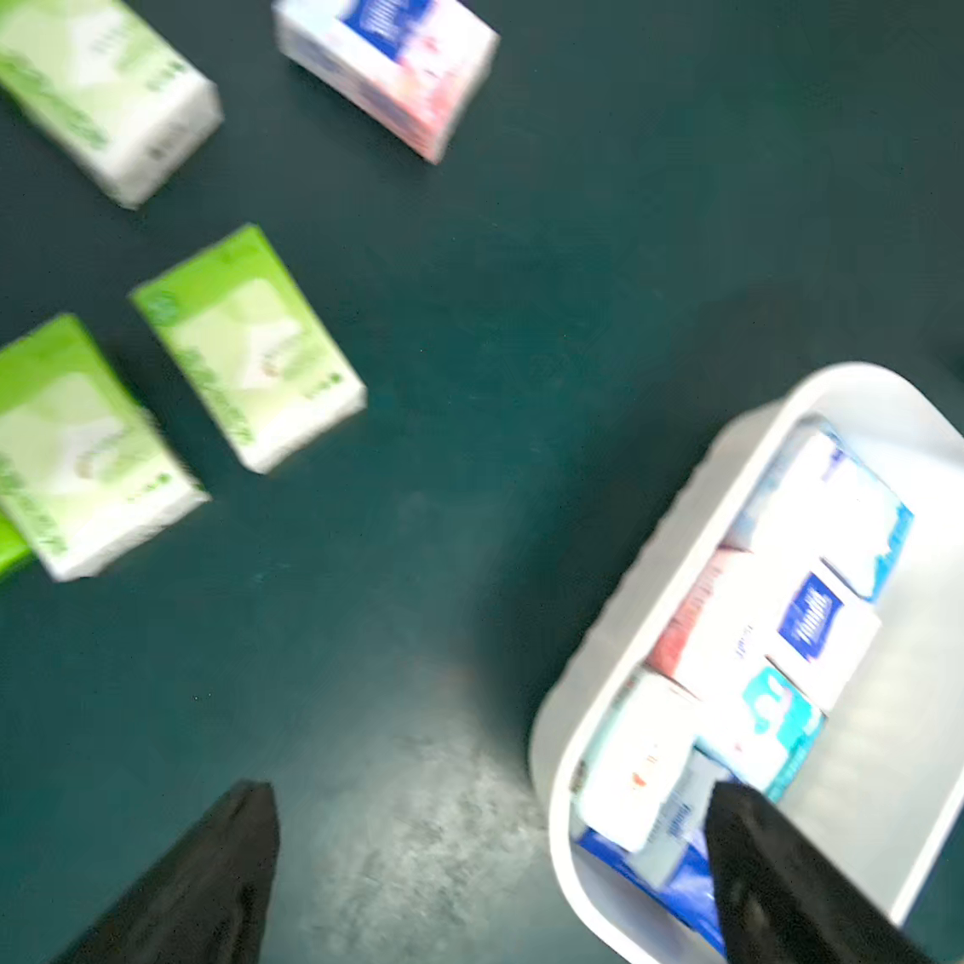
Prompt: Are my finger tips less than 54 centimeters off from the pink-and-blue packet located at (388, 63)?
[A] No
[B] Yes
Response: [B]

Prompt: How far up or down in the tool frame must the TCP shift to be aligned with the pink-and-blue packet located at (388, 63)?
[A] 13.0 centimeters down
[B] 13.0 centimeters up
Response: [B]

